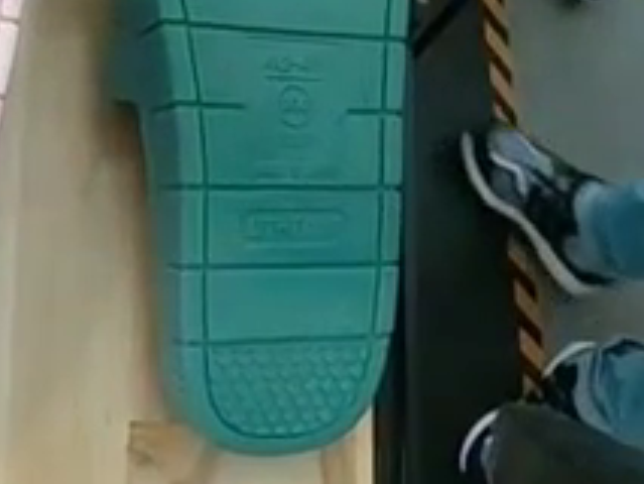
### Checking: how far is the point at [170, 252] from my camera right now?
Roughly 320 millimeters.

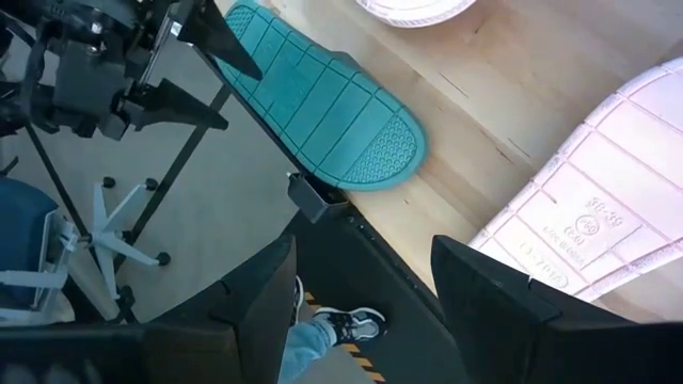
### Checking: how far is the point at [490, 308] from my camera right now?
Roughly 75 millimeters.

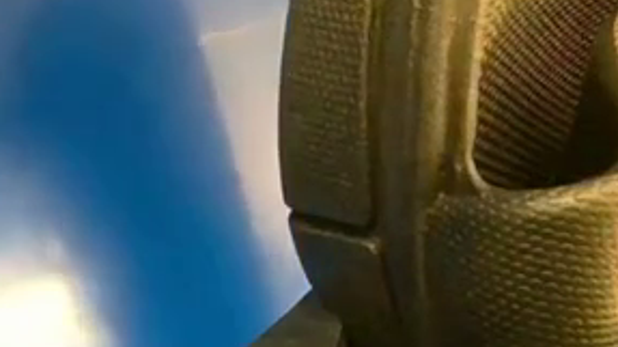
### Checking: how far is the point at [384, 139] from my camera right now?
Roughly 76 millimeters.

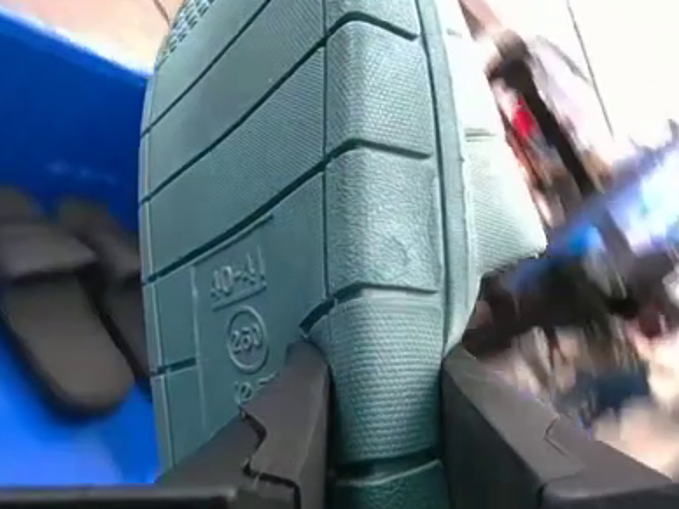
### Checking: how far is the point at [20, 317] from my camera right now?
Roughly 494 millimeters.

